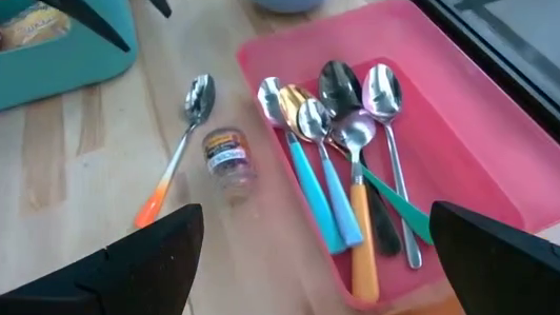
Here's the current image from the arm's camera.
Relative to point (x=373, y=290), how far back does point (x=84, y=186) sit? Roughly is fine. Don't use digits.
Three inches
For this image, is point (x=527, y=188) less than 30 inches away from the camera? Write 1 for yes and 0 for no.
1
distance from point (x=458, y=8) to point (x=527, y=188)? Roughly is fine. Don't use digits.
Ten inches
